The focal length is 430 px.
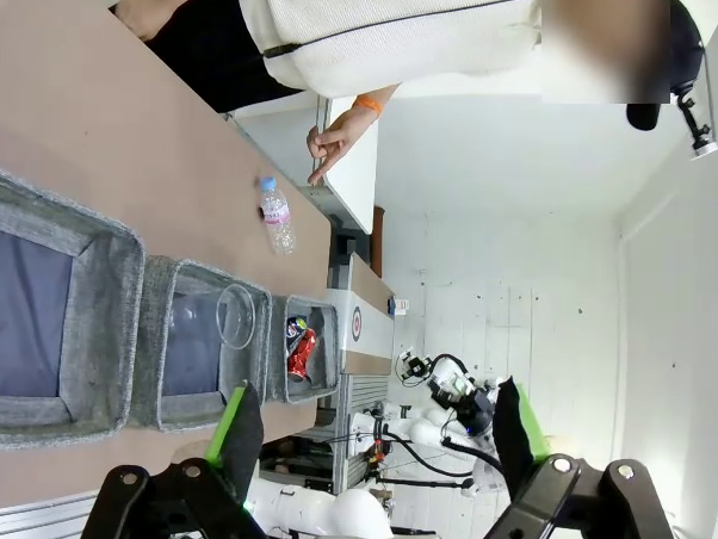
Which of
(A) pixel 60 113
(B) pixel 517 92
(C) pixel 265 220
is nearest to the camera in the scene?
(A) pixel 60 113

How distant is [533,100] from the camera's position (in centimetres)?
210.8

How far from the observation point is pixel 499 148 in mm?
2625

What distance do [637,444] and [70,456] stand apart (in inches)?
130.41

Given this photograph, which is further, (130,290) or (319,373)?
(319,373)

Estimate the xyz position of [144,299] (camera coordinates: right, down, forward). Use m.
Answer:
(-0.263, 0.036, 0.487)

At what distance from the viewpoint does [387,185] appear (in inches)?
131.64

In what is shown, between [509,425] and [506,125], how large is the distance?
2.56 m

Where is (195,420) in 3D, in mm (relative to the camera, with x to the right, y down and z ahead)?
(-246, 225, 591)

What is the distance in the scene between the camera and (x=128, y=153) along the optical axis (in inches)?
19.75

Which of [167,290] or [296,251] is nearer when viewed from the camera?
[167,290]

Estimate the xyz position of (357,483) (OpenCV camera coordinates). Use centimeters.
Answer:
(-0.7, 114.1, 212.2)

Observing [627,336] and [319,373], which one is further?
[627,336]

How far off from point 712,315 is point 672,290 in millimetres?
520

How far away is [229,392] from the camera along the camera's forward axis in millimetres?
718

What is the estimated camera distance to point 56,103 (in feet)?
1.24

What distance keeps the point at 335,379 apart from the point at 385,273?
273.5cm

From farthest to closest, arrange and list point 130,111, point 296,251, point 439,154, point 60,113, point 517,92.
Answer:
point 439,154, point 517,92, point 296,251, point 130,111, point 60,113

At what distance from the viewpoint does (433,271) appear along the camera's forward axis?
12.019ft

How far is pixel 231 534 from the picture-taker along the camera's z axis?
7.6 cm

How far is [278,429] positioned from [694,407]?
2309 millimetres

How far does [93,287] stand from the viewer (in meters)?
0.44

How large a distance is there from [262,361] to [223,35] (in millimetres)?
583
